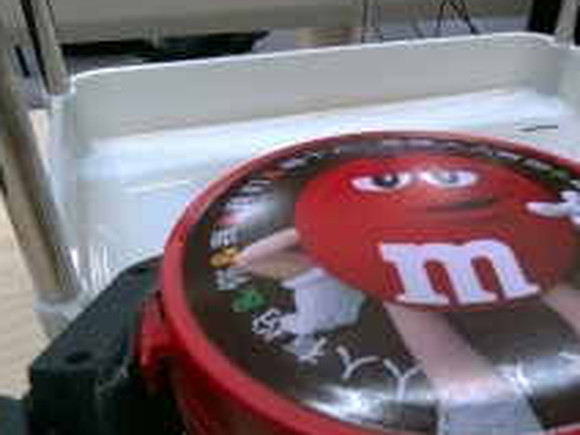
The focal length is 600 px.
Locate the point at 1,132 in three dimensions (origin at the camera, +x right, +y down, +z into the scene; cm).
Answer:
(-6.8, -2.0, 14.9)

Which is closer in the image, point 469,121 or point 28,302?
point 28,302

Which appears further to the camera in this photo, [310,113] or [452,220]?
[310,113]

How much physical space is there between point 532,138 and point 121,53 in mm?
2039

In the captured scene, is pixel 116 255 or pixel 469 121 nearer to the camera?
pixel 116 255

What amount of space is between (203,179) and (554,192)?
0.786 feet

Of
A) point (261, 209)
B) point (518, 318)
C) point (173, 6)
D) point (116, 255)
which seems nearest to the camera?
point (518, 318)

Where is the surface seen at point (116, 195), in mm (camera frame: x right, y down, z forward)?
(-83, -10, 297)

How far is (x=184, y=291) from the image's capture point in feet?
0.237

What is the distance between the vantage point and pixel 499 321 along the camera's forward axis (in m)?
0.064

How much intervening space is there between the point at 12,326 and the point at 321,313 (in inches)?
9.82

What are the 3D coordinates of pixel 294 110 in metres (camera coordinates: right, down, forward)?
(0.003, -0.066, 0.373)

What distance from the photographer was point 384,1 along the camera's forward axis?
1865 mm

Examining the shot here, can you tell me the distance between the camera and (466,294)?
0.068 meters

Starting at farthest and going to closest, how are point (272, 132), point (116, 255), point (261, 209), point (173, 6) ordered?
point (173, 6) > point (272, 132) > point (116, 255) > point (261, 209)

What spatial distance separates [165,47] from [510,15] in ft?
4.006

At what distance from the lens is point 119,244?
26.5 cm

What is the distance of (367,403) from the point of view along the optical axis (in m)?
0.055

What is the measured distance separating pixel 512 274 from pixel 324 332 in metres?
0.025

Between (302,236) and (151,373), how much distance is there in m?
0.026

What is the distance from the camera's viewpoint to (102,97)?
33.5cm

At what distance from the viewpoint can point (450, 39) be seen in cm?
38.3

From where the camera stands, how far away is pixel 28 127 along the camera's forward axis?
155mm
